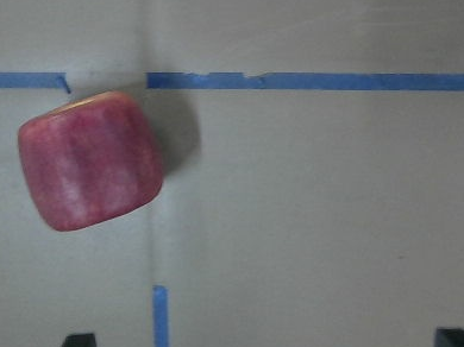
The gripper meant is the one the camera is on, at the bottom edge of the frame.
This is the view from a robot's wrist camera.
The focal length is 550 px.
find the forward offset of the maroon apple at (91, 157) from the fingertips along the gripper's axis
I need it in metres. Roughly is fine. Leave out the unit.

0.13

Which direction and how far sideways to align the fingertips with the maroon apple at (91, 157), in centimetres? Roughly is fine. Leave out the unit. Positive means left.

8

